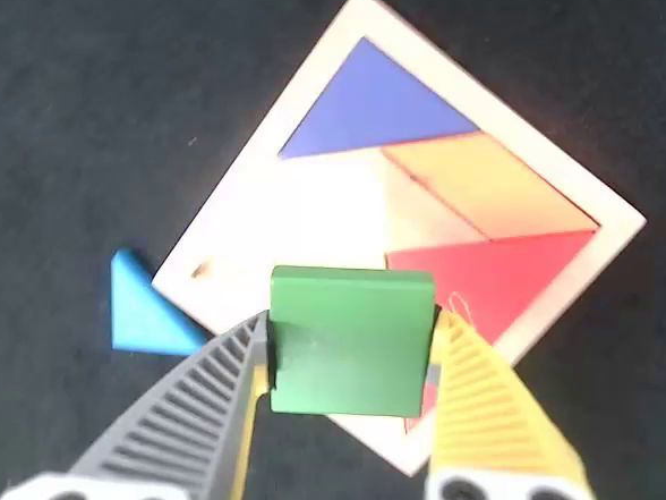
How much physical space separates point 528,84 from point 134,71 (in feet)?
0.44

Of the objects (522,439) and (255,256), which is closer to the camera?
(522,439)

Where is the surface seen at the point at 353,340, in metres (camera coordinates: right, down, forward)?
(0.005, 0.021, 0.119)

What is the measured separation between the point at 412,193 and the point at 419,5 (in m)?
0.06

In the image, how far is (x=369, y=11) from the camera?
6.48 inches

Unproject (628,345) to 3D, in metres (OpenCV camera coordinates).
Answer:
(0.104, 0.033, 0.185)

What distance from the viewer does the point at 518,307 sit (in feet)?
0.59

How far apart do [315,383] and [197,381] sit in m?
0.03

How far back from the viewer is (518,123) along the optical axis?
0.17m

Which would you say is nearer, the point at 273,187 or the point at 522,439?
the point at 522,439

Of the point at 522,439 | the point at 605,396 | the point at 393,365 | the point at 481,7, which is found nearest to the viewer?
the point at 522,439

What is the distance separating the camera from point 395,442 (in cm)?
19.2

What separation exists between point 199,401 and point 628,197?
15.5 cm

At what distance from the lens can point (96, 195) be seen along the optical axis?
0.19 metres

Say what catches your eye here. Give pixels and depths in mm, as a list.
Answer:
- red triangle [497,271]: 177 mm
- small blue triangle [141,312]: 187 mm
- green square [350,342]: 120 mm
- square wooden tray [620,218]: 171 mm

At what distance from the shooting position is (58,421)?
20.7 cm

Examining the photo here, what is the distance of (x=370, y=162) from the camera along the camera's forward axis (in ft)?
0.57

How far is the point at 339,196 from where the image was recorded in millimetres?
179
